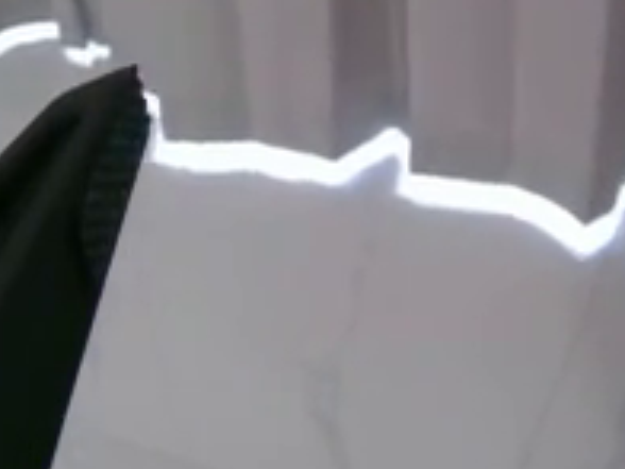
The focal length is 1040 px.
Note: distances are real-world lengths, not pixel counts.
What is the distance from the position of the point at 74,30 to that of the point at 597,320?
3.107ft

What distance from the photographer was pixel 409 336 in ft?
4.06

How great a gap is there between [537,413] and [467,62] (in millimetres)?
457

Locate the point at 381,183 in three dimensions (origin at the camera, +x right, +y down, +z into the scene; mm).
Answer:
(98, -71, 1422)

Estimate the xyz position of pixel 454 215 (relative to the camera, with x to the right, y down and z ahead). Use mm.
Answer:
(190, -26, 1365)

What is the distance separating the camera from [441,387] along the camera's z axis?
3.877ft

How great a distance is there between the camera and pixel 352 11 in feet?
4.45

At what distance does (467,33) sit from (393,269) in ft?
1.03

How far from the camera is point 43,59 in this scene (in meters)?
1.68

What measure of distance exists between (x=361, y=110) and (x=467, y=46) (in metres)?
0.21

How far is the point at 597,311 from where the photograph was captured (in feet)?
4.05

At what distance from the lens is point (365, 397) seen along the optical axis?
1187 millimetres

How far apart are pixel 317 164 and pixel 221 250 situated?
7.62 inches

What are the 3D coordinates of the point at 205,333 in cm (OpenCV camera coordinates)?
(-12.0, 11.4, 127.5)

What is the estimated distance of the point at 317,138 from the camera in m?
1.48

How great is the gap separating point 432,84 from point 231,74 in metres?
0.31

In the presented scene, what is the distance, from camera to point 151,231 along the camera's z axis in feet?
4.61

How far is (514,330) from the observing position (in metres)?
1.23
